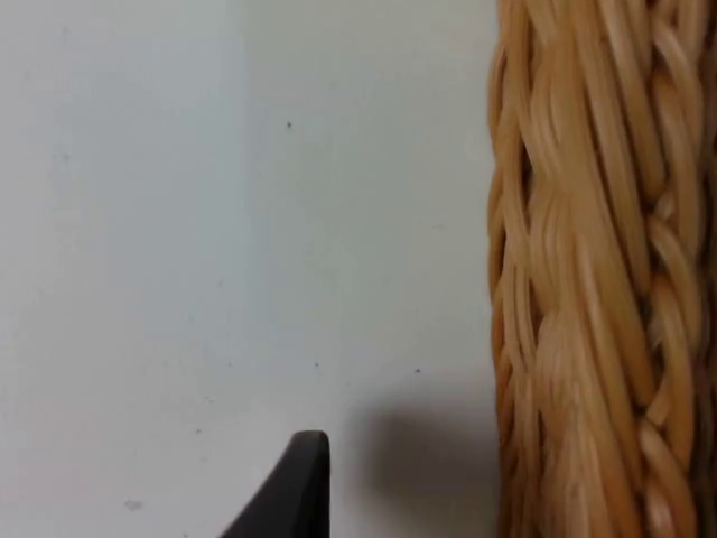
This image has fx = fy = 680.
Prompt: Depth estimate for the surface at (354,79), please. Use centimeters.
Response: 13.7 cm

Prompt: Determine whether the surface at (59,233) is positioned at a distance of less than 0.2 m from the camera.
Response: yes

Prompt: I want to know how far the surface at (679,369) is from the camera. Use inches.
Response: 4.0 in

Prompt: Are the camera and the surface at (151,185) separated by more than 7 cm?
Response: yes

